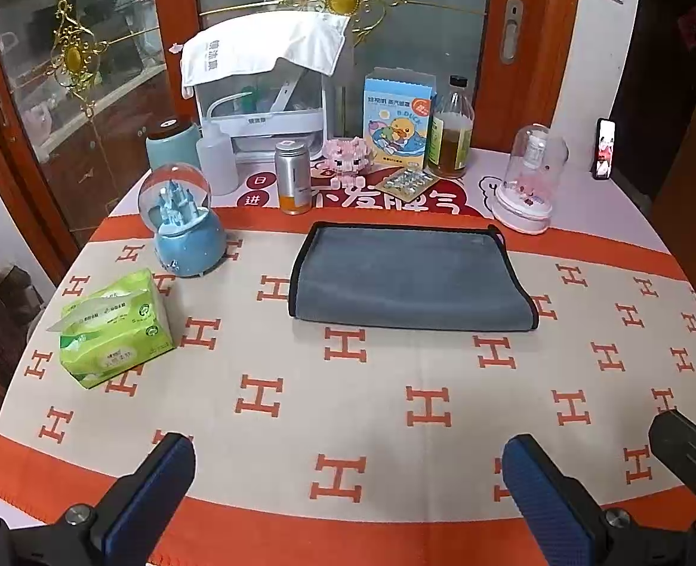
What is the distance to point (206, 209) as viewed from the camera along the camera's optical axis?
45.8 cm

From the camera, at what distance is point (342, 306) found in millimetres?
416

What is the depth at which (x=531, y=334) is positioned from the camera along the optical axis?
0.42 m

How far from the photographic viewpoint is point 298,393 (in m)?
0.36

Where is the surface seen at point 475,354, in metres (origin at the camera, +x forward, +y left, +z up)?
(0.400, -0.147, -0.079)

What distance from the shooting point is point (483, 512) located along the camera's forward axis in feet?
0.90

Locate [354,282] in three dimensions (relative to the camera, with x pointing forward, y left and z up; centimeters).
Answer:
(45.6, -0.8, 0.1)

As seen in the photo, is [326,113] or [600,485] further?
[326,113]

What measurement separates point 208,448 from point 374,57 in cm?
80.3

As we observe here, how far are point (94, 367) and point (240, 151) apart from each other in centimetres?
53.3

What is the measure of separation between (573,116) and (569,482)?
3.022 feet

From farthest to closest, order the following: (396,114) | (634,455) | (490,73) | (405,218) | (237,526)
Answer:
(490,73)
(396,114)
(405,218)
(634,455)
(237,526)

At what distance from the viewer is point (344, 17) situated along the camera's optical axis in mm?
570

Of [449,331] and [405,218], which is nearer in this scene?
[449,331]

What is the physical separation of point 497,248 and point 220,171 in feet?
1.56

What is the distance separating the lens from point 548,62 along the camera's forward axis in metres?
0.62

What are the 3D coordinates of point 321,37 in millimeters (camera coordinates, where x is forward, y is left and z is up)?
(526, 43, 422)

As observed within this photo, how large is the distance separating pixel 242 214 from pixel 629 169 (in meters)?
3.30

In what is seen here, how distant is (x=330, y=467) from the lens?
1.021 ft

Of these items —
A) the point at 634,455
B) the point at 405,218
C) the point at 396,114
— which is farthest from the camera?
the point at 396,114

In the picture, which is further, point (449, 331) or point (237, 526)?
point (449, 331)

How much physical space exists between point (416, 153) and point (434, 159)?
0.04 metres

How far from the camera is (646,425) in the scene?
0.32m
